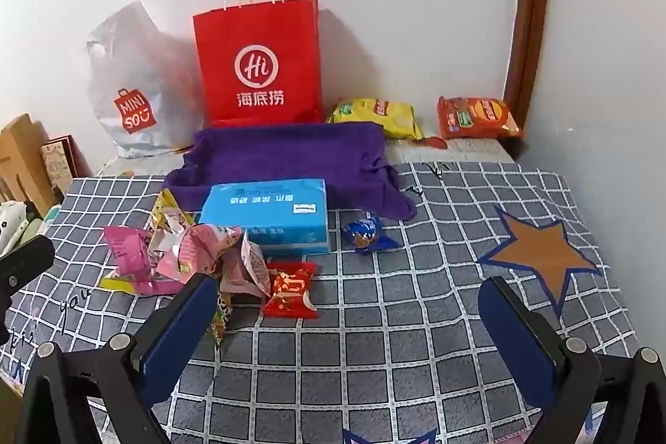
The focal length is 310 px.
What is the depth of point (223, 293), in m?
0.28
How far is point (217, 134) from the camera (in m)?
0.57
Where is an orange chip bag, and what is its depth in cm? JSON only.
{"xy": [462, 117], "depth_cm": 61.5}
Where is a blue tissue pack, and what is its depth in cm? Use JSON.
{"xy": [281, 214], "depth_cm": 34.3}
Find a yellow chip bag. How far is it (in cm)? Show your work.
Location: (396, 117)
Edge pixels: (333, 111), (415, 123)
Size in the image = √((415 - 333)² + (123 - 111)²) = 83 px
Physical size ≈ 16.6 cm
Depth = focal length · physical size / size in the image = 310 · 16.6 / 83 = 62.0 cm
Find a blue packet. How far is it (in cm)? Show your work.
Location: (368, 237)
Edge pixels: (355, 250), (383, 228)
Size in the image = √((383 - 355)² + (250 - 228)²) = 36 px
Physical size ≈ 4.5 cm
Depth = focal length · physical size / size in the image = 310 · 4.5 / 36 = 38.8 cm
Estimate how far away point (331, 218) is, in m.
0.42
